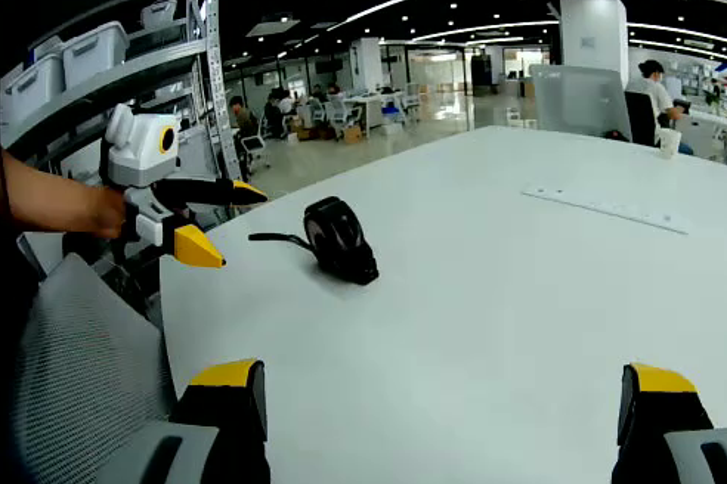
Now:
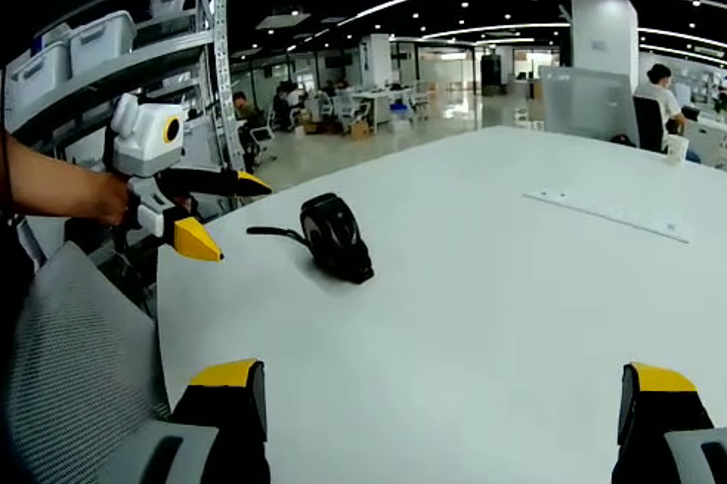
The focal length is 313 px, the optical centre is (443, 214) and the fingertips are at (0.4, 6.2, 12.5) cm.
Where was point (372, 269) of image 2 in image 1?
[377, 270]
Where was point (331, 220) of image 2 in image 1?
[336, 223]
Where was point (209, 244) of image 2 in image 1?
[211, 250]
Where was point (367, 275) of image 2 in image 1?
[372, 276]
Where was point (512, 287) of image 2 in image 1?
[515, 282]
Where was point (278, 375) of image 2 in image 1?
[280, 379]
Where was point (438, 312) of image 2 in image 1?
[443, 309]
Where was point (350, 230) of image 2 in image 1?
[355, 233]
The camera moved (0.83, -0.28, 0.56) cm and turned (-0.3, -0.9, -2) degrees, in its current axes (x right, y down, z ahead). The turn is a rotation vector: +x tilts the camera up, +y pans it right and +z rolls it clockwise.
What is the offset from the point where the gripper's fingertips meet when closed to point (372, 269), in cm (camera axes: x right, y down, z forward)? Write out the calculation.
Same point in image 1: (377, 270)
Lens distortion: small
Corrected for the turn = (377, 270) rotated by (0.3, 0.9, 2) degrees = (380, 266)
Shift in x = 380 - 372 = 8 px, too small to triangulate
Depth by eye: about 34.4 cm
Right of the camera: about -8.1 cm
Down from the camera: about 6.2 cm
From the fingertips = (right, down, depth) - fingertips = (-8.1, 6.2, 34.4) - (0.4, 6.2, 12.5) = (-8.5, 0.0, 21.9) cm
Between the fingers? no
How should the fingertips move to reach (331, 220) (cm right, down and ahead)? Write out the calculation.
Same point in image 1: (336, 223)
Lens distortion: small
Corrected for the turn = (336, 223) rotated by (0.3, 0.9, 2) degrees = (341, 218)
Shift in x = 341 - 331 = 10 px
Pixels from centre = 341 - 443 = -102 px
Depth = (focal length * move right - pixels from centre * move ahead) / shift = (313 * 0.83 - (-102) * 0.56) / 10 = (259.79 - (-57.12)) / 10 = 316.91 / 10 = 31.7 cm
Right of the camera: about -11.9 cm
Down from the camera: about 0.7 cm
From the fingertips = (right, down, depth) - fingertips = (-11.9, 0.7, 31.7) - (0.4, 6.2, 12.5) = (-12.3, -5.5, 19.2) cm
Between the fingers? no
